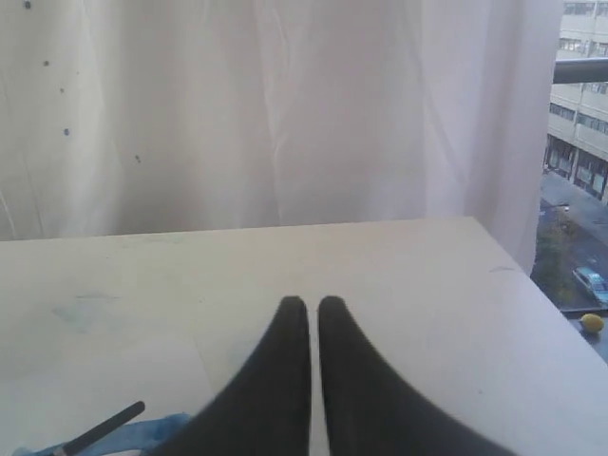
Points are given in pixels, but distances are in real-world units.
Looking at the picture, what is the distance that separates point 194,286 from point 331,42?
1.324ft

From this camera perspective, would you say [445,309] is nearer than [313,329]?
No

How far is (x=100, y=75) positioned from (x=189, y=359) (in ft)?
1.587

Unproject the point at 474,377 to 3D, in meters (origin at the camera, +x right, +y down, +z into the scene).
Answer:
(0.150, 0.149, 0.414)

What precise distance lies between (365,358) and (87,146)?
0.774 m

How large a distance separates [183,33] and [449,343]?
55.4 cm

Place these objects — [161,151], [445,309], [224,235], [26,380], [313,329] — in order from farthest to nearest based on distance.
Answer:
[161,151], [224,235], [445,309], [26,380], [313,329]

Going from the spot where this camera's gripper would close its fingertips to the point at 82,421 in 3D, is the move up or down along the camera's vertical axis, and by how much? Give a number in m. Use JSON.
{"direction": "down", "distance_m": 0.140}

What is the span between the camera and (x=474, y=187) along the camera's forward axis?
0.807 m

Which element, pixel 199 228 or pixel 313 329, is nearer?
pixel 313 329

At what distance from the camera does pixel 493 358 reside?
1.432ft

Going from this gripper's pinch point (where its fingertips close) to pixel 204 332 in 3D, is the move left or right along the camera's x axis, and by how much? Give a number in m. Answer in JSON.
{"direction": "left", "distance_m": 0.103}

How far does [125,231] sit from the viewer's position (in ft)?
2.665

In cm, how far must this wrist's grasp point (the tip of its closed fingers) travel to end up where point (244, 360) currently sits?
34.7

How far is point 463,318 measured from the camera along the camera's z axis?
19.38 inches

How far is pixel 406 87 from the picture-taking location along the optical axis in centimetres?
72.5

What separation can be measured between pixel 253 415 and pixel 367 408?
0.017m

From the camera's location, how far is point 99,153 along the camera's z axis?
763 mm

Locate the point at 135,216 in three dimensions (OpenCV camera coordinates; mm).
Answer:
(-286, 14, 802)

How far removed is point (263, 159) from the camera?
0.764m

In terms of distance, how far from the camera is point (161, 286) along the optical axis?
576 mm

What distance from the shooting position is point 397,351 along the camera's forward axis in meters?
0.447

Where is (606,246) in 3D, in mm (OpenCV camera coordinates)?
(1367, 174, 2130)

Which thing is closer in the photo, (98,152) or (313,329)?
(313,329)

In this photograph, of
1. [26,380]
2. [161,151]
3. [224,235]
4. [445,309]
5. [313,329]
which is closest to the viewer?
[313,329]

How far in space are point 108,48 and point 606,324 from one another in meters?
1.690

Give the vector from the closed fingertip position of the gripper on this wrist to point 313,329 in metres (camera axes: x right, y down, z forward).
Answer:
(0.001, -0.006, -0.014)
